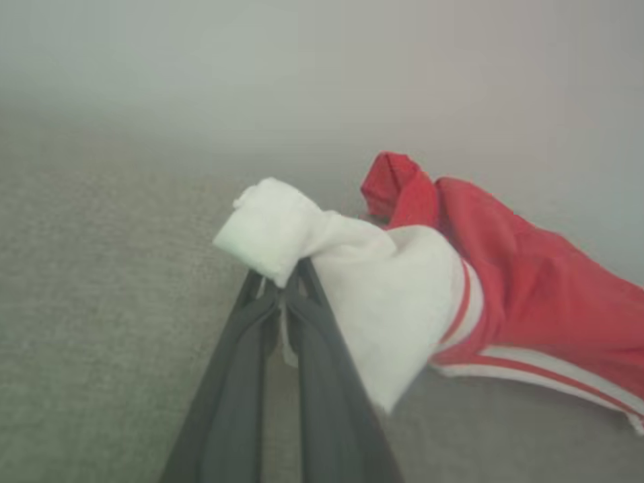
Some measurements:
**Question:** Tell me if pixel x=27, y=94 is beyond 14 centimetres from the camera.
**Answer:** yes

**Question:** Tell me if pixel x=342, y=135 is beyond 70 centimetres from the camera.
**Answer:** no

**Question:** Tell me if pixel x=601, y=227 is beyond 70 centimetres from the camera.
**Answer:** no

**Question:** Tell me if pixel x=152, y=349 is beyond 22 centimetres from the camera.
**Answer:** no

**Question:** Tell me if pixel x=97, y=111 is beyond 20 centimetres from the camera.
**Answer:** yes

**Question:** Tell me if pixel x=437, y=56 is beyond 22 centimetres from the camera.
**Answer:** yes

